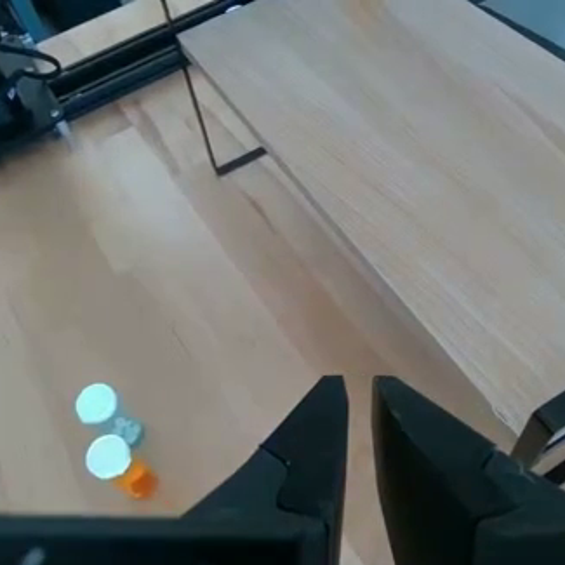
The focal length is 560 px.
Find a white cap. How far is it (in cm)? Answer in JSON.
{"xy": [108, 451], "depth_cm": 34.9}
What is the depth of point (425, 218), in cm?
30.8
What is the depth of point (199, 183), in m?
0.563
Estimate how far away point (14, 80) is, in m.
0.605
